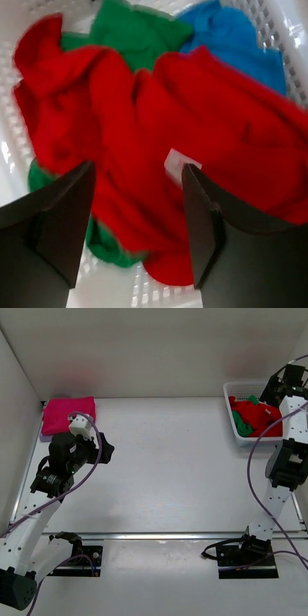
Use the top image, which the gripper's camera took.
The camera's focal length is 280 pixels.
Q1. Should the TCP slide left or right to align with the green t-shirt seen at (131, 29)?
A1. Left, I think.

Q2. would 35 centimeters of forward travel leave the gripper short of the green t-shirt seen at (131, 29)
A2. No.

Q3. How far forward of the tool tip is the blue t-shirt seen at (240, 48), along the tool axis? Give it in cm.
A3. I'd say 13.9 centimeters.

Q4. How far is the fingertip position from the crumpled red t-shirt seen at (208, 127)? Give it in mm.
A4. 82 millimeters.

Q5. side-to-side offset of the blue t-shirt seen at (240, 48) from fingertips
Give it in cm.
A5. I'd say 8.6 centimeters to the right.

